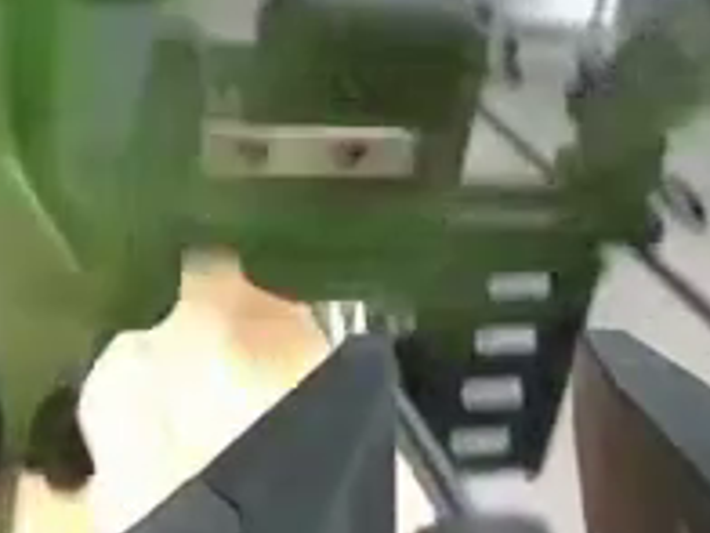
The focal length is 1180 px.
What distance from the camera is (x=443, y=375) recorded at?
2.608 ft

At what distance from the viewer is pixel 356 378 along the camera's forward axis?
9.5cm

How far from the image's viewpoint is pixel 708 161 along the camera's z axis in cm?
373.0

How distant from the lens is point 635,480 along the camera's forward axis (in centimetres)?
8.6

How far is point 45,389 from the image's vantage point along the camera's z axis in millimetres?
141

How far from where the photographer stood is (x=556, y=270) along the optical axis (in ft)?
2.571

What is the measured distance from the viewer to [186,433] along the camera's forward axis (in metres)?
0.534

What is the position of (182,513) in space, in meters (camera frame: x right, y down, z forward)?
(-0.010, 0.015, 0.072)

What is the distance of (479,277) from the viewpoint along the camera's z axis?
0.767 meters

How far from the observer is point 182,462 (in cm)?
51.4
